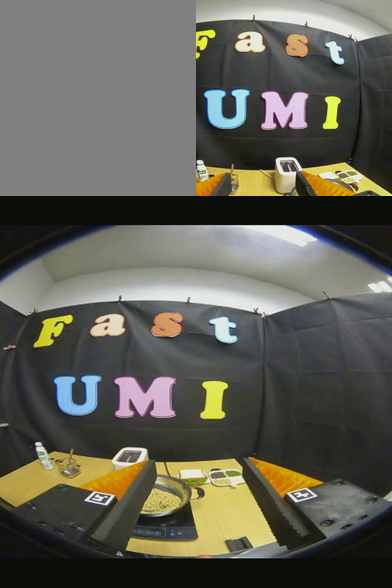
Which is at a greater distance from the camera, point <239, 121> or point <321, 78>? Point <321, 78>.
Report the depth value at point <247, 38>. Give it in cm. 96 centimeters.
Which is at a greater distance from the camera, point <263, 111> or point <333, 90>? Point <333, 90>.
How far from point <321, 78> is point <276, 101> (cm)? 44 centimeters.
Can you tell how far point <276, 101> is from the camera (cm)? 98 centimeters.
If I'm looking through this camera, how far away is point <277, 109> (cm)? 98 centimeters.
